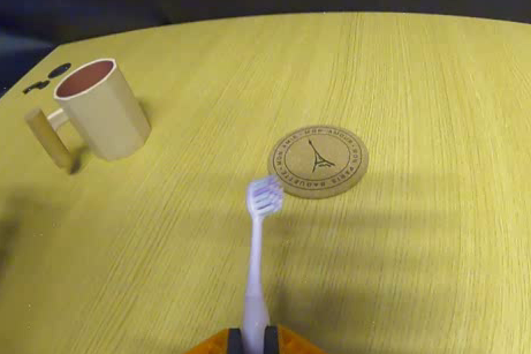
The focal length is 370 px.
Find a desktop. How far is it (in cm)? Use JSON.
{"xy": [478, 268], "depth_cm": 22.9}
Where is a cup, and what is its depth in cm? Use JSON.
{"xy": [100, 110], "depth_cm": 36.1}
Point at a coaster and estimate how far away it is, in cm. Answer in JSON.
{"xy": [318, 160], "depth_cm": 34.3}
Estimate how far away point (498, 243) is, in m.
0.236
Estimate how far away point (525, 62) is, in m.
0.370
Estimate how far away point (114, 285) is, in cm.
29.7
